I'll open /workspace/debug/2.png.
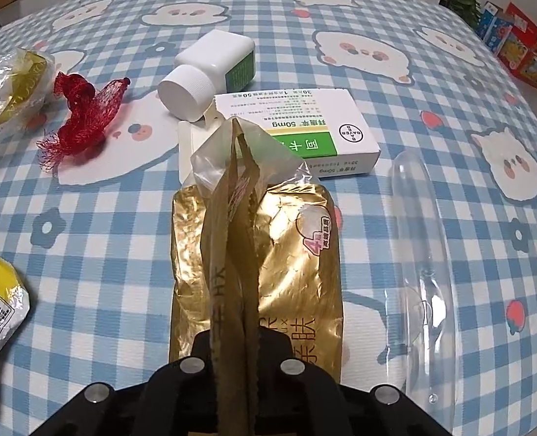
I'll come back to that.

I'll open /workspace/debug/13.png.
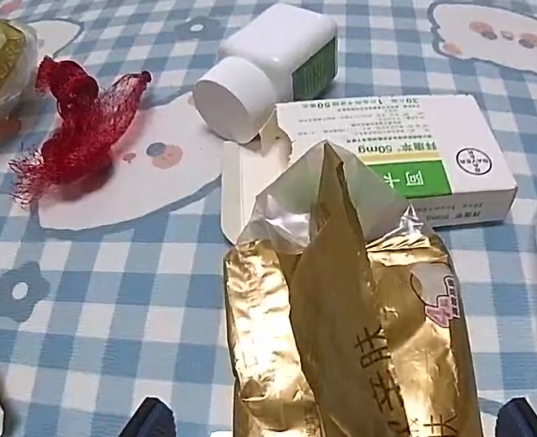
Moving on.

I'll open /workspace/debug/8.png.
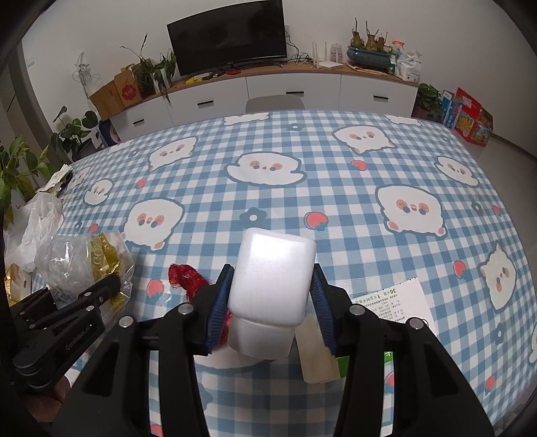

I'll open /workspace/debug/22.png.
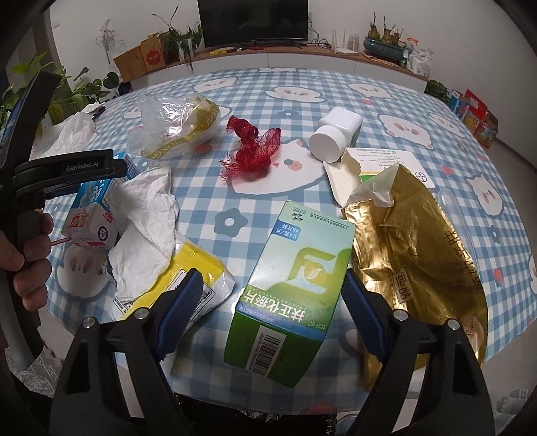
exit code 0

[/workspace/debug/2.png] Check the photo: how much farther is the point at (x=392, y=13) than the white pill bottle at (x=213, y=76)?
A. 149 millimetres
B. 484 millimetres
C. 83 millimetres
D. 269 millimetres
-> A.
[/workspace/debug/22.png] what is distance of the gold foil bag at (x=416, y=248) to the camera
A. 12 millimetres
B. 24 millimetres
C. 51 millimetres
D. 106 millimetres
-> D.
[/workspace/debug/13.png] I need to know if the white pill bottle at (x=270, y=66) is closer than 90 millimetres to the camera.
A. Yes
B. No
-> B.
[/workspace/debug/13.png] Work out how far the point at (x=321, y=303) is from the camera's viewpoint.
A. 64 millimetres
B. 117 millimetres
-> B.
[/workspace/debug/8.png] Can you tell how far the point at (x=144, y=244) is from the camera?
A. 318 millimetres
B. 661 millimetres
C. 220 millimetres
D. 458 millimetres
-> C.
